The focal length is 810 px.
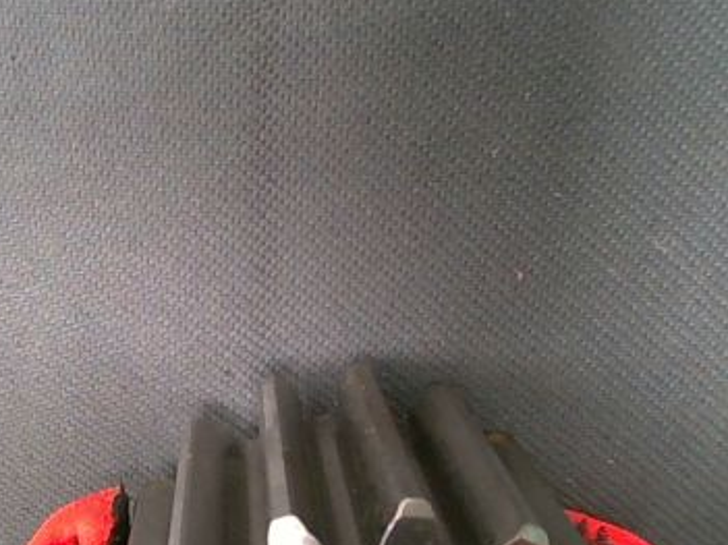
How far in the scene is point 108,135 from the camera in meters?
0.083

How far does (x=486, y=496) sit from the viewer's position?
0.074 meters

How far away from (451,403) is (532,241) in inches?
0.75

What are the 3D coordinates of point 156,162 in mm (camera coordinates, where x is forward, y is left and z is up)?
(84, 22, 11)

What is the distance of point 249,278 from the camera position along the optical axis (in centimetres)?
8.7

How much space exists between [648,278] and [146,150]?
2.13 inches

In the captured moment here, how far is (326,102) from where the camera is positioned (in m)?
0.083

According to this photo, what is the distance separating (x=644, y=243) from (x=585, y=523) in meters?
0.031

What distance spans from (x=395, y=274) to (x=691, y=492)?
0.043m

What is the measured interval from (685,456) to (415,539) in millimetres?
43

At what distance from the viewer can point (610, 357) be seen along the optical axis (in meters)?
0.090

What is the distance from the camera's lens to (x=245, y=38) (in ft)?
0.265

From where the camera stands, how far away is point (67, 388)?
90 millimetres

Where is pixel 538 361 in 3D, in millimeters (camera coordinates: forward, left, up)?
(90, -19, -10)

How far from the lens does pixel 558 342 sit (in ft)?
0.295

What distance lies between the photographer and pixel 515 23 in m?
0.081

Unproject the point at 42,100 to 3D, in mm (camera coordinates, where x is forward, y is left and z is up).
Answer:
(82, 33, 18)

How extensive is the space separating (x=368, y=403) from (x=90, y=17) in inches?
1.91
